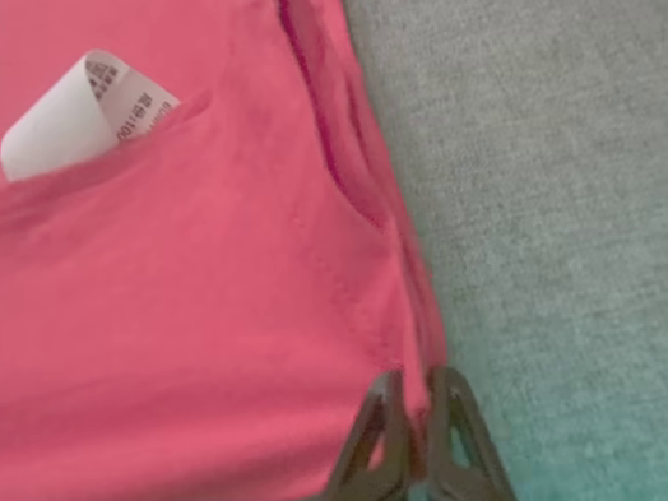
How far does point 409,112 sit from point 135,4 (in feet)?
0.302

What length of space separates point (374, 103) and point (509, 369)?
0.070 meters

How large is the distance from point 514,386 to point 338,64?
83mm

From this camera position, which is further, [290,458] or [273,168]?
[273,168]

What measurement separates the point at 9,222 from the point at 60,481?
6.8cm

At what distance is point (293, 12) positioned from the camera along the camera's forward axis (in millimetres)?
162

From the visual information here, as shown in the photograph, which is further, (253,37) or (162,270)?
(253,37)

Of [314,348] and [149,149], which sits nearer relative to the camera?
[314,348]

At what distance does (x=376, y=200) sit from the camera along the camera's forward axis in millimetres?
122

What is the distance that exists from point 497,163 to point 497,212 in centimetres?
1.2

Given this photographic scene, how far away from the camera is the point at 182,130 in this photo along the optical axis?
157 mm

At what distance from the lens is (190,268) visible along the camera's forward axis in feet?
0.435

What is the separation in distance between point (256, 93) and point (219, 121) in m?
0.011

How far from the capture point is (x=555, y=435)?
0.321 feet

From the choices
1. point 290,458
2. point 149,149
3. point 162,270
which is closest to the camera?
point 290,458

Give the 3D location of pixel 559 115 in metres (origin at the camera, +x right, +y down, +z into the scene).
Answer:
(0.047, -0.028, 0.130)

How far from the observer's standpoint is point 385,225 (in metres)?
0.120

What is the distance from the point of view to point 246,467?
0.348 feet

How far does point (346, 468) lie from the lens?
3.18 inches

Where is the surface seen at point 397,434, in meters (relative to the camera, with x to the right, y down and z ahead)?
(0.009, 0.026, 0.086)

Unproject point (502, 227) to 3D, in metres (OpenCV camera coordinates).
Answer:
(0.033, -0.005, 0.120)

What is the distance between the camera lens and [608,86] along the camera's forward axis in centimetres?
13.1

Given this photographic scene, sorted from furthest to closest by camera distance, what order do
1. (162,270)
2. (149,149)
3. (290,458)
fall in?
(149,149) > (162,270) > (290,458)
